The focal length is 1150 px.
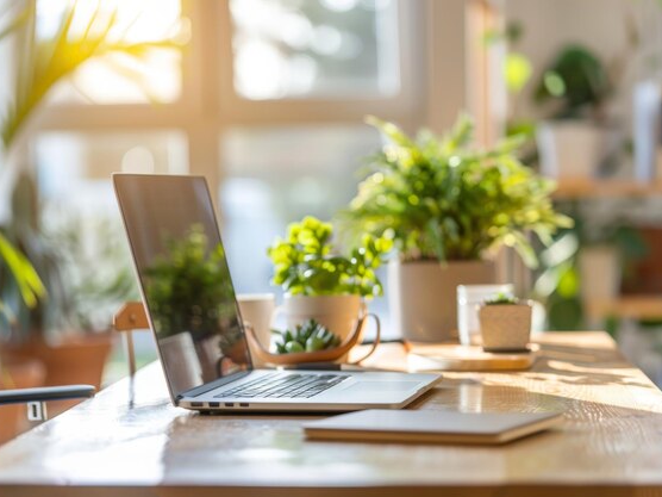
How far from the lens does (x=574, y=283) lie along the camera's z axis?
3614mm

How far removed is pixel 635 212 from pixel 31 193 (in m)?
1.98

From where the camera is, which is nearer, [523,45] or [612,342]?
[612,342]

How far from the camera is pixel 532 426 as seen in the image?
1133 mm

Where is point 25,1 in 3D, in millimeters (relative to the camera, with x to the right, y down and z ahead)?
(-1053, -850, 3937)

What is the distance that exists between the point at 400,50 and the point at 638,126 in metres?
0.85

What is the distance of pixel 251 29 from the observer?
3927mm

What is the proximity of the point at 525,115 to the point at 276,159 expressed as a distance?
0.86 meters

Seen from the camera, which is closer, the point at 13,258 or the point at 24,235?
the point at 13,258

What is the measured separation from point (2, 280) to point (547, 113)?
182cm

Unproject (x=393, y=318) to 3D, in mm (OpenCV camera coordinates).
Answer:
(123, 138, 2255)

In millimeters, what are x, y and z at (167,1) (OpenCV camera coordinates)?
(-560, -843, 3908)

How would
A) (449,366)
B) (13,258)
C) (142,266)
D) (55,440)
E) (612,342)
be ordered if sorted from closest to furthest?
(55,440)
(142,266)
(449,366)
(612,342)
(13,258)

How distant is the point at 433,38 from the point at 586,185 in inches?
29.0

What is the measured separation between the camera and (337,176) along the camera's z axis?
3963 mm

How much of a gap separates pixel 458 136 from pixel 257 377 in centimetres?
85

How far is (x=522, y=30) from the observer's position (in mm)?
3741

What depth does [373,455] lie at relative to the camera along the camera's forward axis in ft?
3.40

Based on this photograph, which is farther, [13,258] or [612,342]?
[13,258]

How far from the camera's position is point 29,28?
3948mm

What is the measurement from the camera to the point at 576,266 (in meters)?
3.62

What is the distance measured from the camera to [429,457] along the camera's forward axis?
3.37 ft

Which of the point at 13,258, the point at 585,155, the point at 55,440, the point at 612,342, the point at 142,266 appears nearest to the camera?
the point at 55,440
